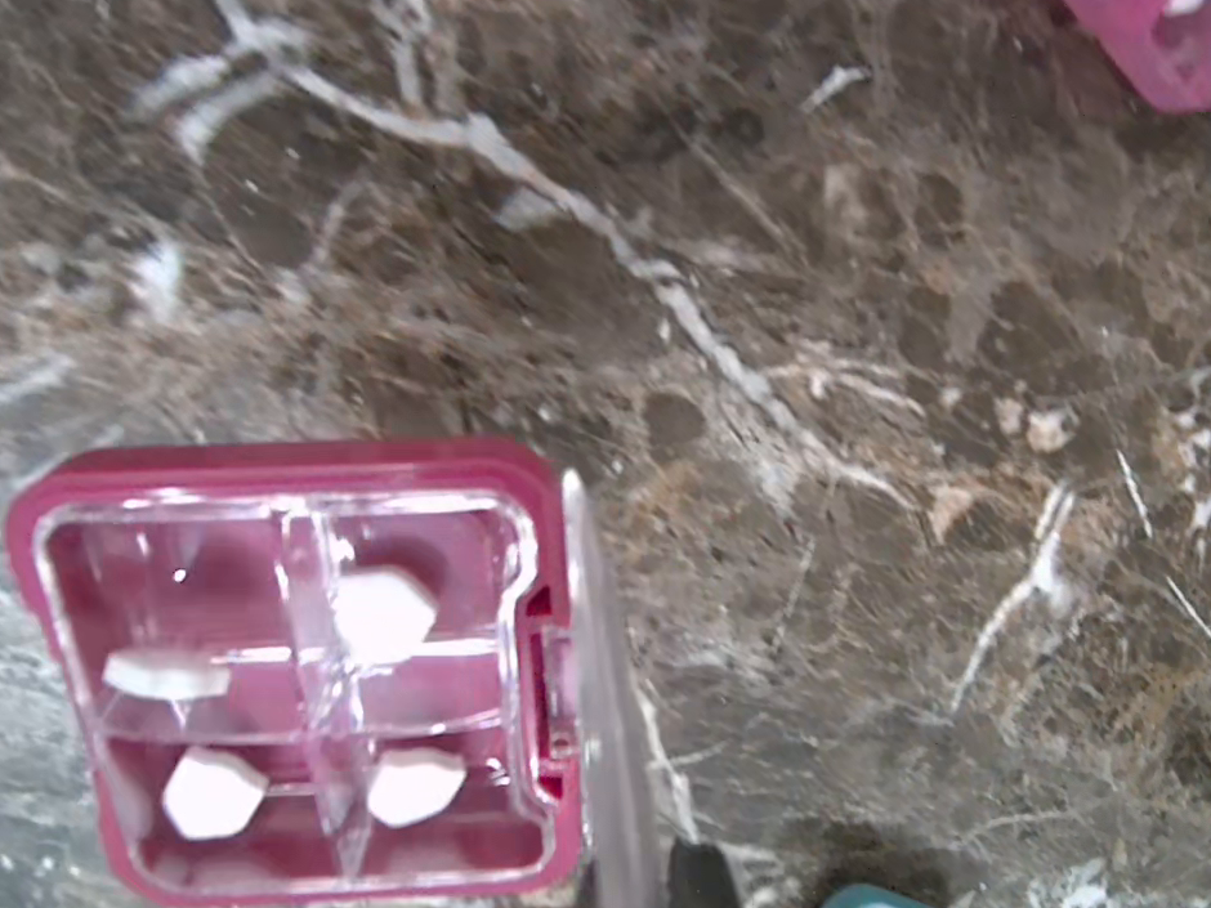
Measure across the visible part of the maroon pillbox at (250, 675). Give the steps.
Physical span: about 6.5 cm
Edges: (65, 684), (571, 660)
Apparent span = sqrt((571 - 65)^2 + (684 - 660)^2) = 507 px
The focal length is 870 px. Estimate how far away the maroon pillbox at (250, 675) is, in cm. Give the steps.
Distance from the camera = focal length * physical span / apparent span = 870 * 6.5 / 507 = 11.2 cm
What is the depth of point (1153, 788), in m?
0.29
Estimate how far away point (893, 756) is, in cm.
25.5
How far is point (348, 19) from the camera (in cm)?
17.3
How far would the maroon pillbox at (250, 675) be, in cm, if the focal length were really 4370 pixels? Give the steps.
Distance from the camera = focal length * physical span / apparent span = 4370 * 6.5 / 507 = 56.0 cm
